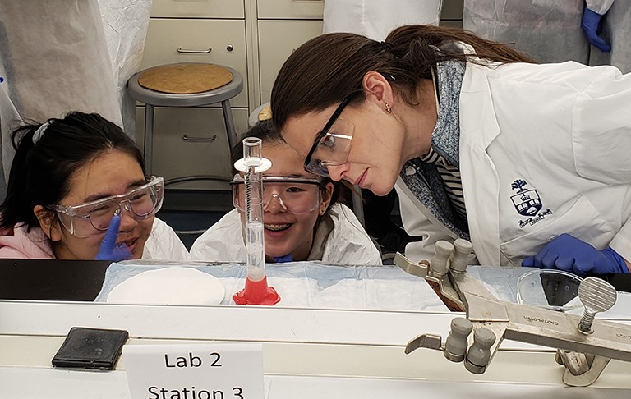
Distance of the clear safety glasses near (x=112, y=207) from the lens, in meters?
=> Around 1.502 m.
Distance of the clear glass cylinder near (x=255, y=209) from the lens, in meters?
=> Around 1.214 m.
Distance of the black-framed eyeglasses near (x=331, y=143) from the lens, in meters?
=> Around 1.442 m.
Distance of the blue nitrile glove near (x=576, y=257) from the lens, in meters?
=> Around 1.268 m.
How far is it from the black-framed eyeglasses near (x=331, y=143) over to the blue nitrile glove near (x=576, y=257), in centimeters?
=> That's roughly 40.8 cm.
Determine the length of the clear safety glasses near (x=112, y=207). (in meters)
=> Somewhere around 0.171 m.
